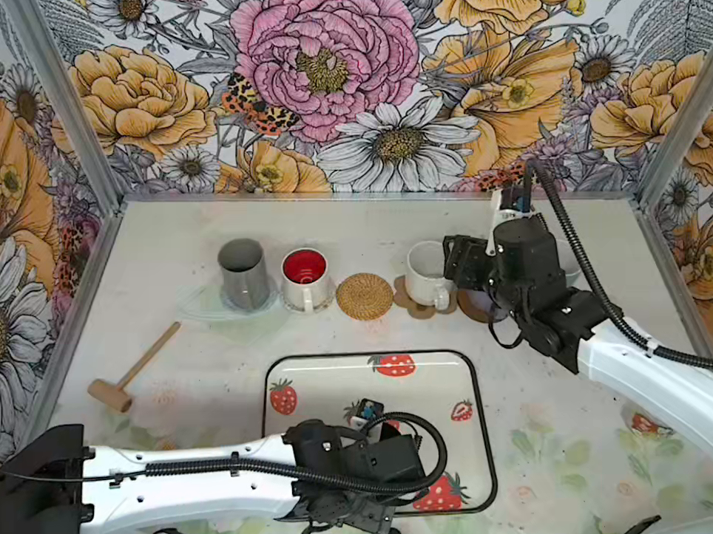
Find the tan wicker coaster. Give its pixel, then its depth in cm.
(365, 297), 107.1 cm
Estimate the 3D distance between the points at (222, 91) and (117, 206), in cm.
39.1
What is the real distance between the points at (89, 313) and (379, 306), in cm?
54.4
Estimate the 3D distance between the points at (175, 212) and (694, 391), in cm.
104.7
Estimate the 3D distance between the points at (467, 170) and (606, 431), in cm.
60.0
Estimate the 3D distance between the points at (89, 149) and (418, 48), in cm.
69.4
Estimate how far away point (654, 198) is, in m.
1.266
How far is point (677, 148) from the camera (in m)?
1.165
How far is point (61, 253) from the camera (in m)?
1.084
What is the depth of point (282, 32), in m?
0.999
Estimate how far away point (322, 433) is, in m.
0.553
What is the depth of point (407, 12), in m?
0.973
